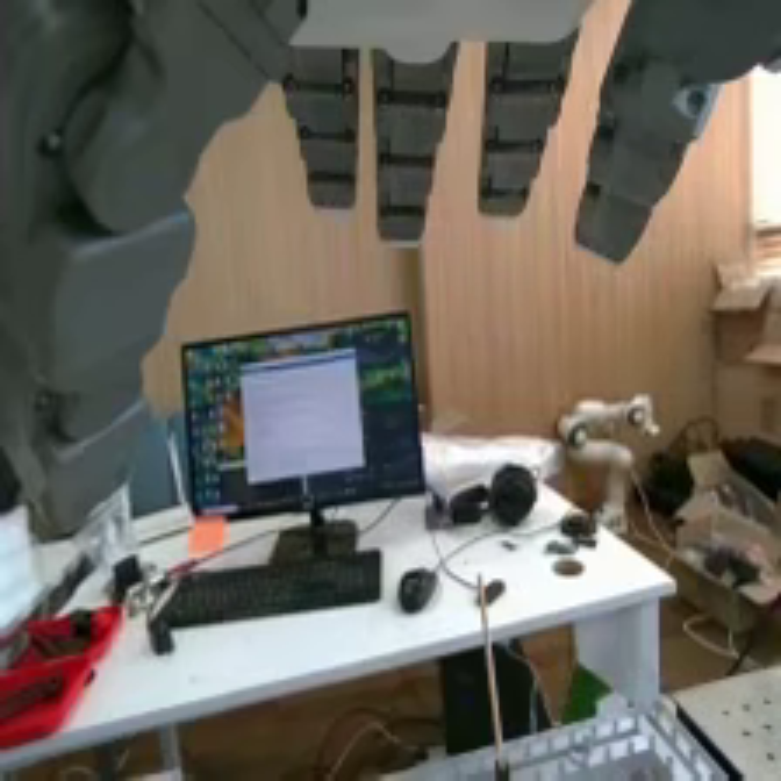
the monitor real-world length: 526 millimeters
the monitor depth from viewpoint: 1110 millimeters
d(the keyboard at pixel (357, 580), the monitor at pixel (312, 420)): 306 millimeters
